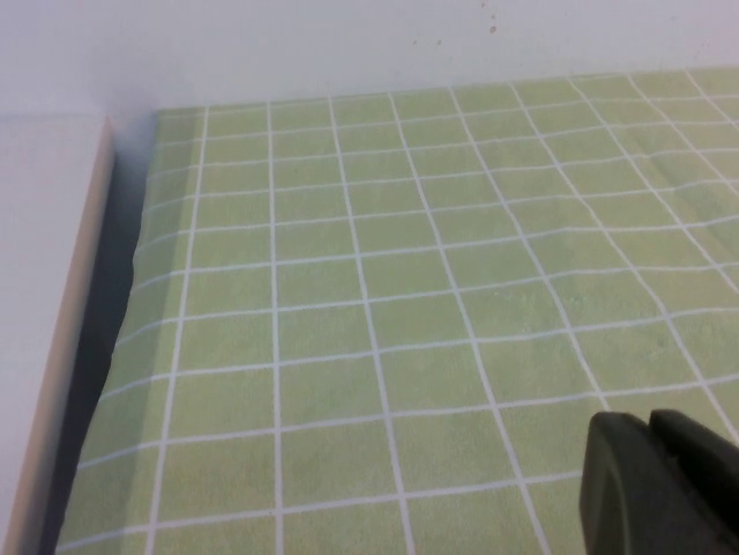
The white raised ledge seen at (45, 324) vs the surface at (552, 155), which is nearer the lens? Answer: The white raised ledge seen at (45, 324)
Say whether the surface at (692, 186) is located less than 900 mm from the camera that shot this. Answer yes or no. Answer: Yes
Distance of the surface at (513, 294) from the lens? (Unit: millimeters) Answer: 404 mm
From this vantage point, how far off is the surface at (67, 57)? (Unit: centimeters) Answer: 57.5 cm
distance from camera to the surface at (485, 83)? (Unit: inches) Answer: 24.8 in
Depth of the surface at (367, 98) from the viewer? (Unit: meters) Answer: 0.617 m
